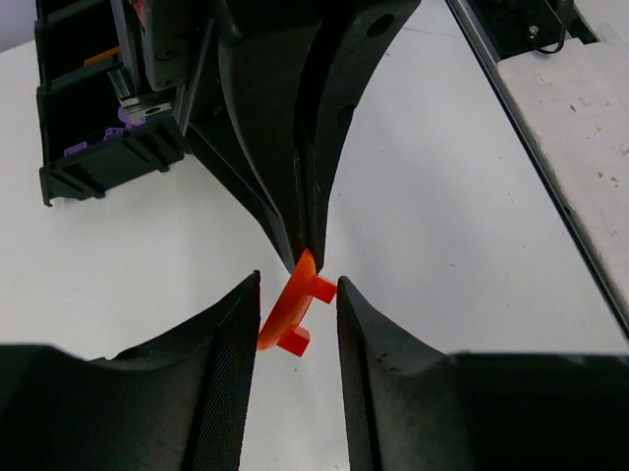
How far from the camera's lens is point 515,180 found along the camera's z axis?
38.5 centimetres

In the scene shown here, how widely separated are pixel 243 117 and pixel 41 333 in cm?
46.1

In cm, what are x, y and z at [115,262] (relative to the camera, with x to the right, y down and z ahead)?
(-22.9, 2.8, 44.3)

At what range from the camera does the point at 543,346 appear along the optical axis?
33.0 centimetres

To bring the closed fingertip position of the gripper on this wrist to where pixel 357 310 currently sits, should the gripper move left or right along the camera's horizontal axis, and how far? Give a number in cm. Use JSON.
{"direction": "right", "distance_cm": 1.8}

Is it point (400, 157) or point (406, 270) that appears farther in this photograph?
point (400, 157)

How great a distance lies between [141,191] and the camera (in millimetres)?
470

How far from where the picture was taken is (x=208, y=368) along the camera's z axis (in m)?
0.080

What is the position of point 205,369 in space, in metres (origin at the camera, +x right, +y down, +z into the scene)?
(-0.022, 0.027, 0.077)

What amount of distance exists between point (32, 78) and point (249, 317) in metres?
0.679

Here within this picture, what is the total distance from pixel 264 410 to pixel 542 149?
1.229 feet

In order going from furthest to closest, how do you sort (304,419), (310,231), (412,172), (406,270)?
(412,172) > (406,270) > (304,419) > (310,231)

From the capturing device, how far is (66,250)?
46.2cm

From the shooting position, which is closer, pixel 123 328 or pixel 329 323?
pixel 329 323

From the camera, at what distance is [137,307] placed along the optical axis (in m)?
0.417

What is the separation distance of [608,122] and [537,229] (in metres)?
0.138

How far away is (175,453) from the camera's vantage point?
0.223 feet

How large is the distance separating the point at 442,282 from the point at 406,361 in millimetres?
311

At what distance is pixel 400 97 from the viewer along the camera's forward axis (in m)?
0.445

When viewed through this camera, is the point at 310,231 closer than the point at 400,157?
Yes

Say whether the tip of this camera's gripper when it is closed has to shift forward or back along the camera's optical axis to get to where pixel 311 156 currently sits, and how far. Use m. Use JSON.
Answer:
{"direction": "back", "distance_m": 0.023}

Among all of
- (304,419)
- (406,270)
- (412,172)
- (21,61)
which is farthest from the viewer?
(21,61)

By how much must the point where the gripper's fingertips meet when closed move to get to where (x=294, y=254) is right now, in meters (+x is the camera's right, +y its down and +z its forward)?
(-0.002, -0.011, 0.009)

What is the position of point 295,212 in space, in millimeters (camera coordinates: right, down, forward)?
(-7, -9, 142)

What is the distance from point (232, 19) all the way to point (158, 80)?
0.135ft

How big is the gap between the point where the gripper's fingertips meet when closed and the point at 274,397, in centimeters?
24.8

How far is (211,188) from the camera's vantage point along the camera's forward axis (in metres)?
0.451
